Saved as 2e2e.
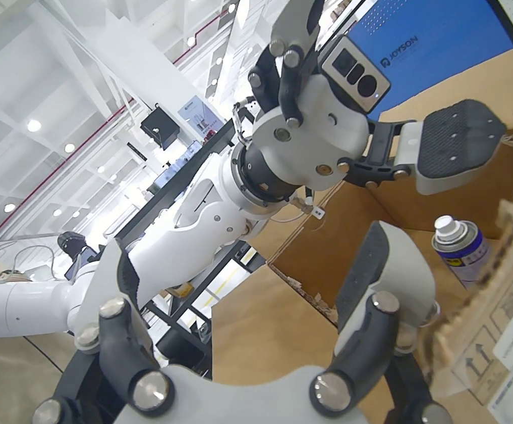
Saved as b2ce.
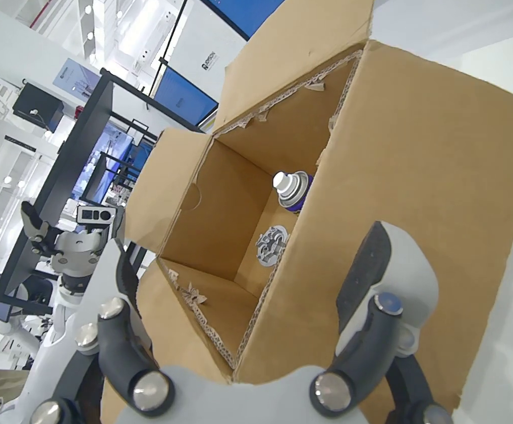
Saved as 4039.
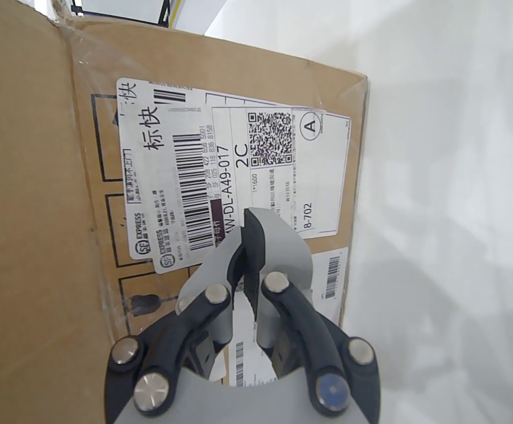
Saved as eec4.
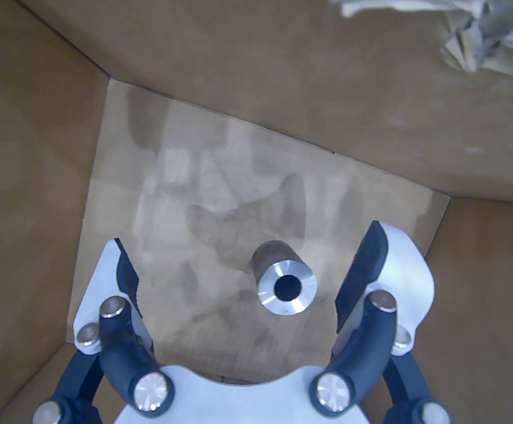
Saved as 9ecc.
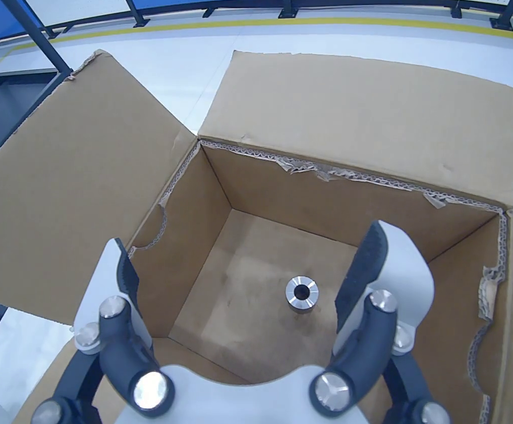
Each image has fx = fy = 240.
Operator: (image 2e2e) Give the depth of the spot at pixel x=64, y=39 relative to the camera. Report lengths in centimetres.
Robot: Around 359.7 cm
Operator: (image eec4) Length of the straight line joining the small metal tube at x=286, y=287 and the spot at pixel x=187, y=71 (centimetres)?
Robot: Around 13.9 cm
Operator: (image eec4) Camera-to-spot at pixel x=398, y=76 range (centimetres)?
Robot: Around 7.2 cm
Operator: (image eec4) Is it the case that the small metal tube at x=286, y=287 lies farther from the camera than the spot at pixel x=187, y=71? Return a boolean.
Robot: True
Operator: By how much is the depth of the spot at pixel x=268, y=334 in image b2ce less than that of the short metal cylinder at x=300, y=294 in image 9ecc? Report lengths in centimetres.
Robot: 16.8 cm
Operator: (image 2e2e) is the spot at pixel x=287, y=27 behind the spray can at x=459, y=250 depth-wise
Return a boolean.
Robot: False
